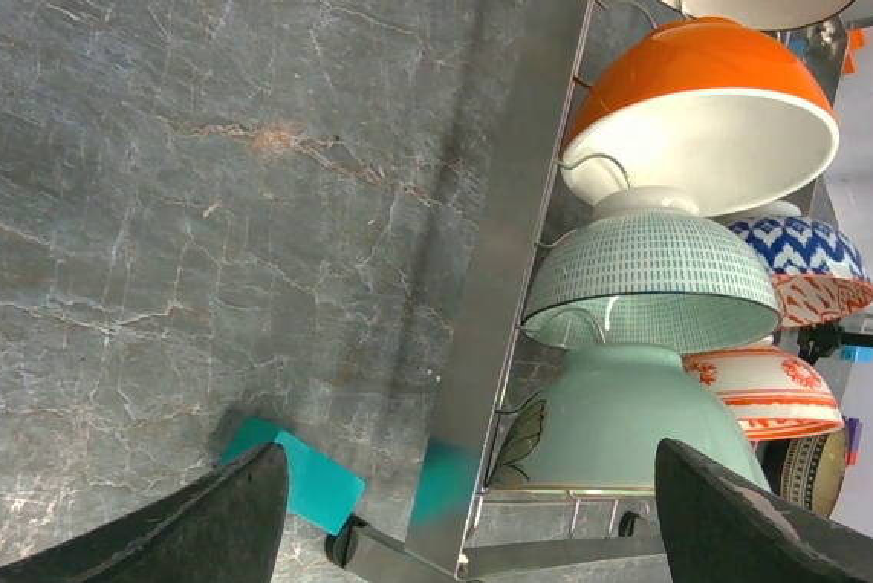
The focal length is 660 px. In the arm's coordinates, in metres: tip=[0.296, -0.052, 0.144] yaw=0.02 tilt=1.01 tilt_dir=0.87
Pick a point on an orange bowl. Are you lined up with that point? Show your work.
Orange bowl: at (707, 115)
Going straight down, the gripper lands at: (202, 373)
Gap right in the image ~ 0.199 m
Gap up in the image ~ 0.102 m
Image right, in the arm's axes = (cos(yaw), sin(yaw)) = (cos(0.02), sin(0.02)) = (1.000, 0.020)
Image up, in the arm's axes = (-sin(yaw), cos(yaw)) = (-0.020, 1.000)
Move = gap right * image right + gap up * image up = 0.199 * (1.000, 0.020) + 0.102 * (-0.020, 1.000) = (0.197, 0.106) m
New position = tip + move = (0.296, -0.052) + (0.197, 0.106) = (0.493, 0.054) m
Distance to move = sqrt(0.197**2 + 0.106**2) = 0.224 m
Lined up (within 0.02 m)? 0.224 >= 0.02, so no
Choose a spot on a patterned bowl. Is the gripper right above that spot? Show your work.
Patterned bowl: at (811, 256)
Going straight down, the gripper lands at: (202, 373)
Gap right in the image ~ 0.258 m
Gap up in the image ~ 0.038 m
Image right, in the arm's axes = (cos(yaw), sin(yaw)) = (cos(0.02), sin(0.02)) = (1.000, 0.020)
Image up, in the arm's axes = (-sin(yaw), cos(yaw)) = (-0.020, 1.000)
Move = gap right * image right + gap up * image up = 0.258 * (1.000, 0.020) + 0.038 * (-0.020, 1.000) = (0.257, 0.043) m
New position = tip + move = (0.296, -0.052) + (0.257, 0.043) = (0.553, -0.009) m
Distance to move = sqrt(0.257**2 + 0.043**2) = 0.261 m
Lined up (within 0.02 m)? 0.261 >= 0.02, so no
